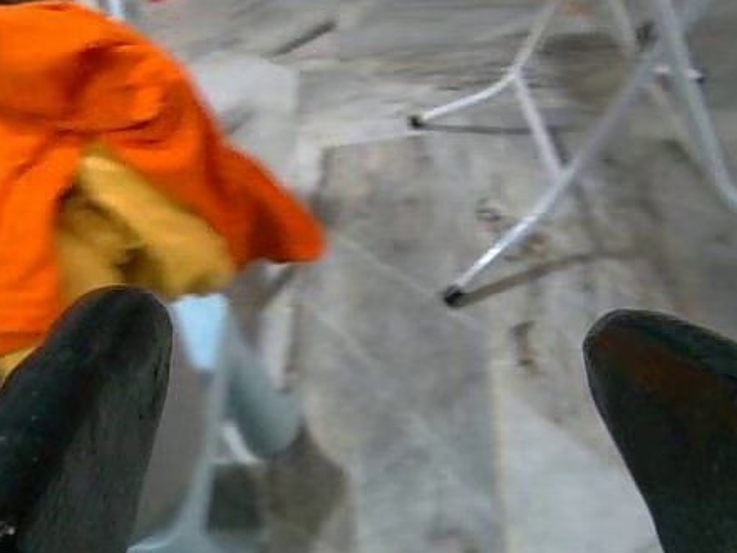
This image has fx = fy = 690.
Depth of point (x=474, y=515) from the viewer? The camera is 0.850 m from point (x=474, y=515).
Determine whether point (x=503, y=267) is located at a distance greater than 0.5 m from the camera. yes
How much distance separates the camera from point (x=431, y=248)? Its depth is about 1.181 m.
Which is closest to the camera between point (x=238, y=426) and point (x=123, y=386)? Point (x=123, y=386) is closer to the camera.
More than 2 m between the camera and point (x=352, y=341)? no
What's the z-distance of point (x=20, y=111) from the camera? Maybe 0.374 m.
